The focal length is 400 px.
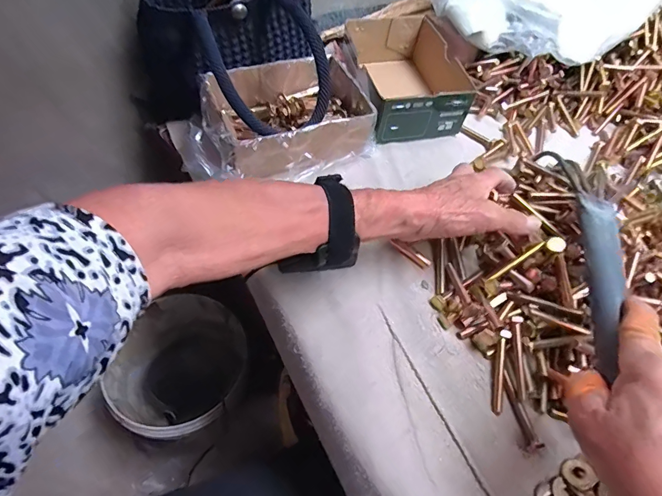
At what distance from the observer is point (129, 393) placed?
0.725 metres

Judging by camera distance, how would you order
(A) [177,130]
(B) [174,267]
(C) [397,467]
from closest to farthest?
(B) [174,267] → (C) [397,467] → (A) [177,130]

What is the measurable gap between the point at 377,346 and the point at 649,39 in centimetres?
58.5

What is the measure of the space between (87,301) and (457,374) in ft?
0.902

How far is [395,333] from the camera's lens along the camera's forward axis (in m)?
0.339

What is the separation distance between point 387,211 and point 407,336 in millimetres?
111

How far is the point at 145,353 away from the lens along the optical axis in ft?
2.590

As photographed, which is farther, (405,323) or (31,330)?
(405,323)

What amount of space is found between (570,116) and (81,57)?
0.628m

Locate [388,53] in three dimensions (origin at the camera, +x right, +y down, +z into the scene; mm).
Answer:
(84, -284, 581)

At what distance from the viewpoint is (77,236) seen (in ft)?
0.604

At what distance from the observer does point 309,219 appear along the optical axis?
27.7cm

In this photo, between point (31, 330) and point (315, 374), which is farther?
point (315, 374)

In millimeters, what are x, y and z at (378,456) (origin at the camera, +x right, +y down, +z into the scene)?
(35, 153, 291)

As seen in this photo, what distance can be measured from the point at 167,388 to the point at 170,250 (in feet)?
2.358

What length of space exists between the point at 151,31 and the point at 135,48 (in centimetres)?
4.4

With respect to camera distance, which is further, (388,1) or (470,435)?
(388,1)

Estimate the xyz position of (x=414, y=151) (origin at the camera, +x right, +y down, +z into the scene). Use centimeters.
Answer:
(10.3, -12.0, 49.2)

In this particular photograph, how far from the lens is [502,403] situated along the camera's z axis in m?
0.318

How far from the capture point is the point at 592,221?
0.329 meters

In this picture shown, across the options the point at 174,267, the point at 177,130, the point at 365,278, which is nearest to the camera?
the point at 174,267

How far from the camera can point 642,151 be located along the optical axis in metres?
0.506

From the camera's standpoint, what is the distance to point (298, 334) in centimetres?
34.6
